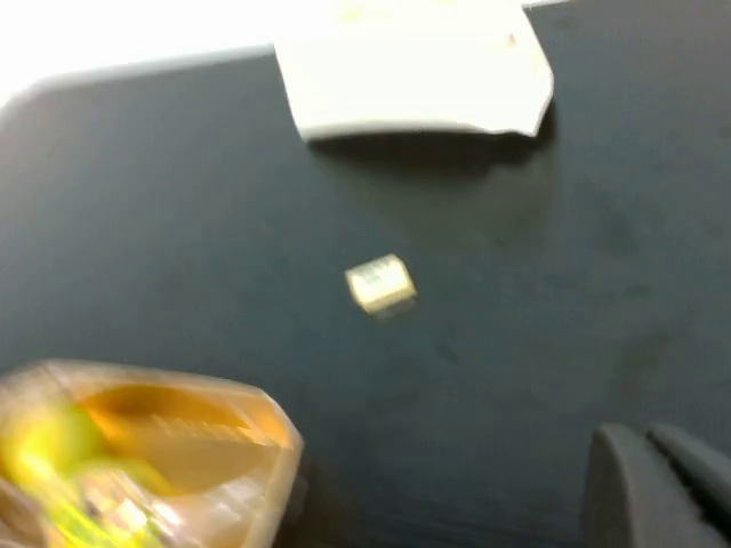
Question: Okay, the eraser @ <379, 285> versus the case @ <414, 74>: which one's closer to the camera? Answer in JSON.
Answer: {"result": "eraser"}

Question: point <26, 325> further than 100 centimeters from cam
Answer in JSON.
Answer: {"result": false}

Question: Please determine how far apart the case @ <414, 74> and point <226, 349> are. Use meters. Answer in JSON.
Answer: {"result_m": 0.257}

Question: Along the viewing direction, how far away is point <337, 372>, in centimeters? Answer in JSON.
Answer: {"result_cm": 40.6}

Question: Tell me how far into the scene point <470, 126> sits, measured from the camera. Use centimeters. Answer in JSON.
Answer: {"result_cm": 49.5}

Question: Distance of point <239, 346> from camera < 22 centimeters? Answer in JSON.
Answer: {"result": false}

